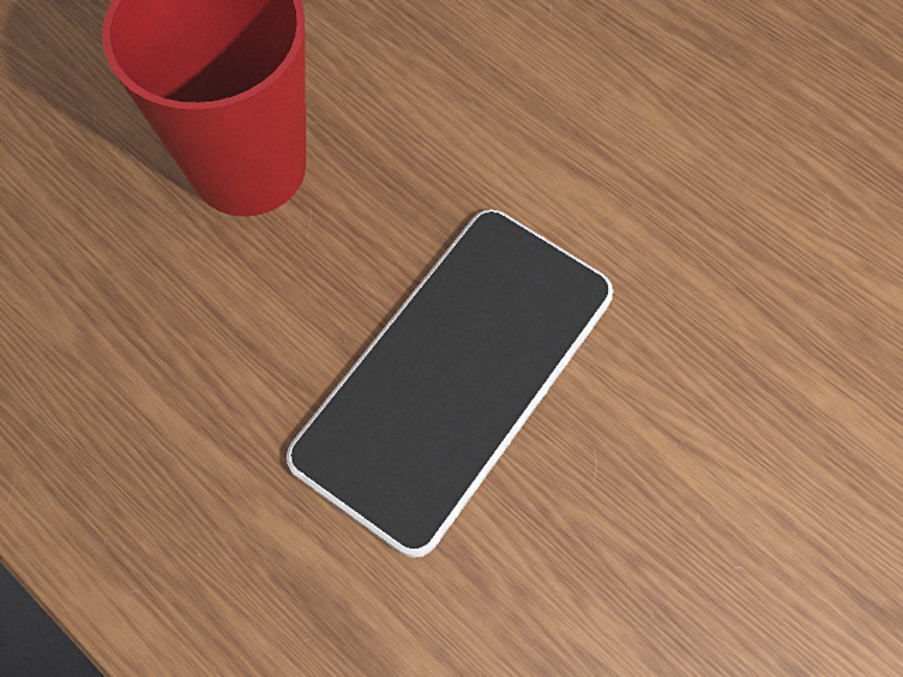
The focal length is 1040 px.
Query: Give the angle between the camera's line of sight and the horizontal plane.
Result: 67 degrees
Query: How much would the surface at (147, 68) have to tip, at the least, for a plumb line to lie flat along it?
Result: 7 degrees
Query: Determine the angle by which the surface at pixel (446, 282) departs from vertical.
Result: 90 degrees
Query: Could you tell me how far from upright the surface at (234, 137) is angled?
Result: 7 degrees
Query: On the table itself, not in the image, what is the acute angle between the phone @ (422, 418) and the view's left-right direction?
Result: 55 degrees
